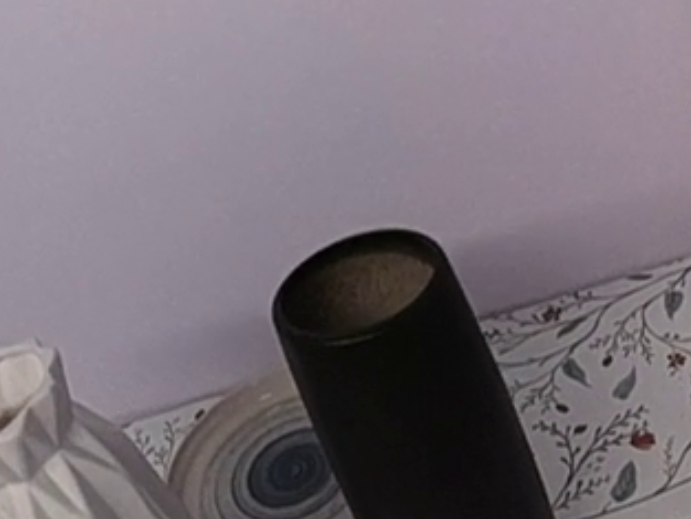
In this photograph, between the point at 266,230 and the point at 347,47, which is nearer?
the point at 347,47

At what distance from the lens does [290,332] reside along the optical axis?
0.28 metres

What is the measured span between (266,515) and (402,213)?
0.23 meters

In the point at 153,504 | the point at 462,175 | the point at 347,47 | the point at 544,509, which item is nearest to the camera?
the point at 153,504

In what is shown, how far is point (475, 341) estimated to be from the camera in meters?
0.29

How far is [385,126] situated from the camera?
501 mm

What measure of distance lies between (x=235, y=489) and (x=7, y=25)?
0.35m

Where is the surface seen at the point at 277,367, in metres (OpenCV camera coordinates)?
(-0.055, 0.086, 0.598)

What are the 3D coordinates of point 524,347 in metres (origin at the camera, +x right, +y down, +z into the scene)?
(0.130, 0.064, 0.535)

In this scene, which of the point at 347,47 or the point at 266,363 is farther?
the point at 266,363

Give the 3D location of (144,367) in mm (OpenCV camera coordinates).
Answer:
(-165, 86, 597)

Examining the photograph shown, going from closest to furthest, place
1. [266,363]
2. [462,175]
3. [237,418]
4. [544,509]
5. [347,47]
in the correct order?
1. [544,509]
2. [347,47]
3. [462,175]
4. [237,418]
5. [266,363]

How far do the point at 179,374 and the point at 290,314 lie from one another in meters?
0.34

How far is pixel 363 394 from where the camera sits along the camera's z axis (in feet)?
0.90

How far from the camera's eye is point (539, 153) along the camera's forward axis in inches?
20.23

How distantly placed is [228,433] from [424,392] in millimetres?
307

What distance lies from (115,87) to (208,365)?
0.773ft

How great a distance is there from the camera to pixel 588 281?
0.57 meters

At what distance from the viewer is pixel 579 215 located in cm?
54.1

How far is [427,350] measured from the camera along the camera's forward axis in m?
0.27

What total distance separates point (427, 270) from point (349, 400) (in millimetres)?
57

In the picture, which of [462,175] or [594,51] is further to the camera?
[462,175]

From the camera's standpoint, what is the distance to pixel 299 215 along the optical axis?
20.96 inches
